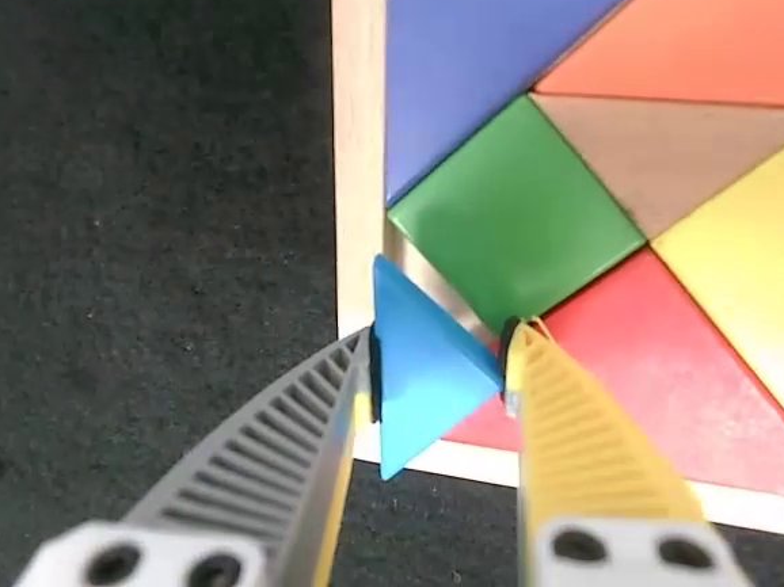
Measuring x from the photo's centre, increasing to the right, is the green square's horizontal error negative or positive? Positive
Suppose a fan blew on the green square from the side that faces away from the centre of the picture. Which way would it get pushed, left or right? Left
Reading the photo row by row from the bottom, which of the green square or the small light-blue triangle @ (423, 370) would you reach first? The small light-blue triangle
